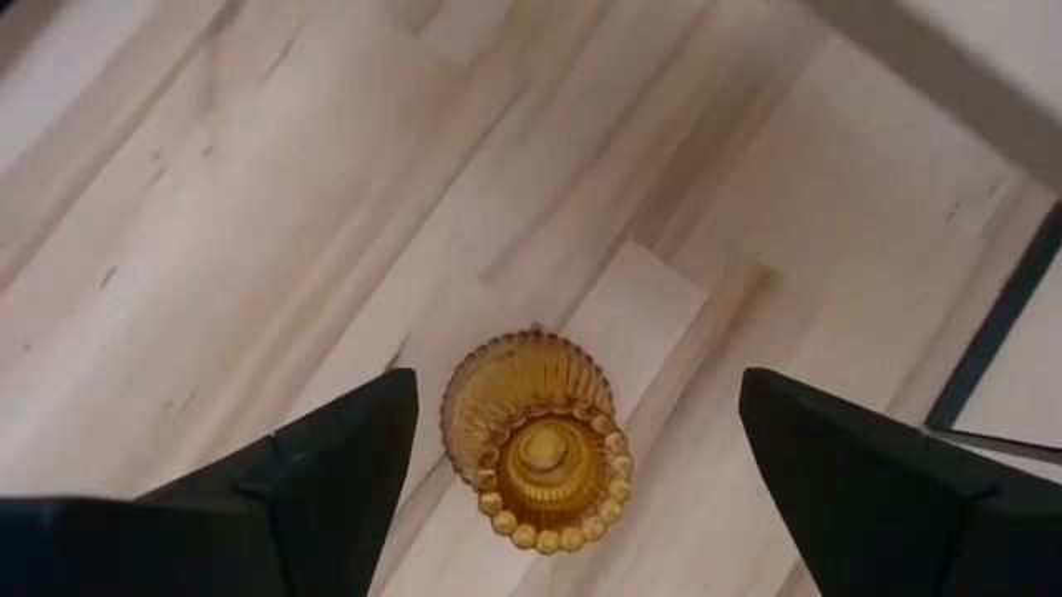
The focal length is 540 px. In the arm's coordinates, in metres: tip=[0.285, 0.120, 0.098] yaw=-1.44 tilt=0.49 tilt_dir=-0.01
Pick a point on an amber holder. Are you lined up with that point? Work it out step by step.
Amber holder: at (535, 438)
Where the gripper would land: (541, 388)
Error right in the picture ~ -0.008 m
Error up in the picture ~ -0.012 m
Picture right, in the arm's axes = (cos(yaw), sin(yaw)) = (cos(-1.44), sin(-1.44)) = (0.130, -0.991)
Picture up, in the arm's axes = (-sin(yaw), cos(yaw)) = (0.991, 0.130)
Move = error right * picture right + error up * picture up = -0.008 * (0.130, -0.991) + (-0.012) * (0.991, 0.130) = (-0.013, 0.006) m
Target = tip + move = (0.285, 0.120) + (-0.013, 0.006) = (0.272, 0.126) m
Distance to move = sqrt((-0.013)**2 + 0.006**2) = 0.014 m
Lined up (within 0.02 m)? 0.014 < 0.02, so yes
